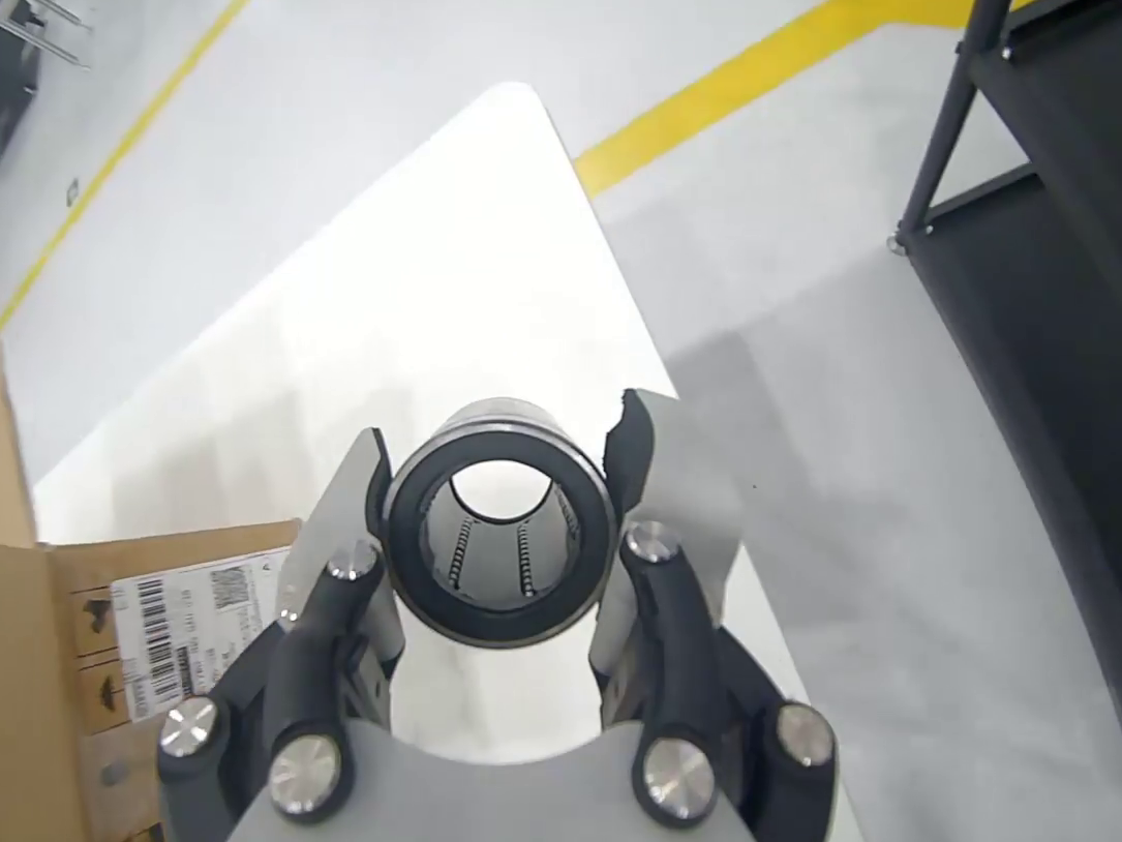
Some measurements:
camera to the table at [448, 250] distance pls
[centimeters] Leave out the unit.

32

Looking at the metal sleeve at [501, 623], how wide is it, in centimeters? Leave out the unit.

5

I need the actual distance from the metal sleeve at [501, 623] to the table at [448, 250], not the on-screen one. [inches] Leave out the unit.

11

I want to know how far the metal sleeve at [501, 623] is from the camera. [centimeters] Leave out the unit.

11

